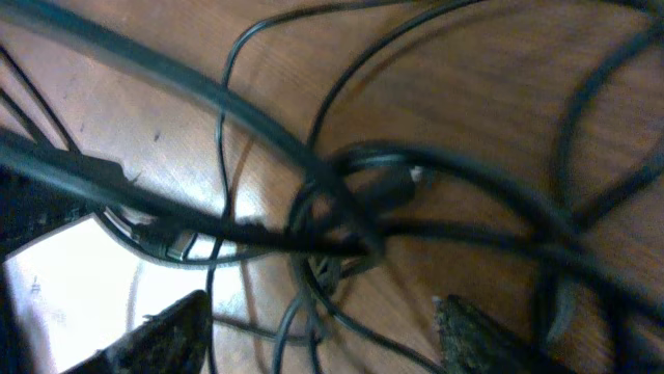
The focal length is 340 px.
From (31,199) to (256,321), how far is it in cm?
9.8

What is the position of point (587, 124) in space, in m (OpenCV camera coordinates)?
(0.079, -0.019, 0.102)

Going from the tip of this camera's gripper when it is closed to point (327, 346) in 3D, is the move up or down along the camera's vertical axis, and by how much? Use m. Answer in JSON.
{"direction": "down", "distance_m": 0.029}

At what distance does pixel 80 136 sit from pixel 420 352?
316 mm

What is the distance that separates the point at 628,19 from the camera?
0.10 meters

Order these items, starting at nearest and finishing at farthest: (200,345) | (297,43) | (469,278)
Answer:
(200,345) < (469,278) < (297,43)

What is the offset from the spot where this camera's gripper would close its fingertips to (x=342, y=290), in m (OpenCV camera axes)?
(0.006, 0.007, 0.040)

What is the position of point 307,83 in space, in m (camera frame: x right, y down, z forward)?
(-0.010, -0.050, 0.164)

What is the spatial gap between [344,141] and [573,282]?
0.09 metres

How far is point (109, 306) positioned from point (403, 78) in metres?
0.23

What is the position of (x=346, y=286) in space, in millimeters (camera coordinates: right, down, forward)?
(7, 40, 134)

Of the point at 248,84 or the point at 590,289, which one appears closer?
the point at 590,289

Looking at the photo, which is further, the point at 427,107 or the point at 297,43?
the point at 297,43

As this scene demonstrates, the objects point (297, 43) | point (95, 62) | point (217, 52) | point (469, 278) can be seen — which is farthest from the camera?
point (95, 62)

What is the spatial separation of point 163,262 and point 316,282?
0.11m

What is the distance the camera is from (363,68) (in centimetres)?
14.9

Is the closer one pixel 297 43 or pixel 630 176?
pixel 630 176

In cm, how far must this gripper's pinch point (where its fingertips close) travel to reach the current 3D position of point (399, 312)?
3.9

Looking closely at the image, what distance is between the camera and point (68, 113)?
310 mm

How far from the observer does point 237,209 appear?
0.17 meters

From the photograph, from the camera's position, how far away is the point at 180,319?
0.07 m

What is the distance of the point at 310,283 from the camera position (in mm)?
141

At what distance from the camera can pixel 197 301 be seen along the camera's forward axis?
0.09 metres

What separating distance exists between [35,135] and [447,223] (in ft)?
1.35

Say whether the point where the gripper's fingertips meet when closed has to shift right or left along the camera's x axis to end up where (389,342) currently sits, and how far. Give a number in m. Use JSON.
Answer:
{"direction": "right", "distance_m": 0.022}

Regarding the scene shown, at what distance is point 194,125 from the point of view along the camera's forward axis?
0.20 meters

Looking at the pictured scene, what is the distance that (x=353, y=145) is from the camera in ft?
0.47
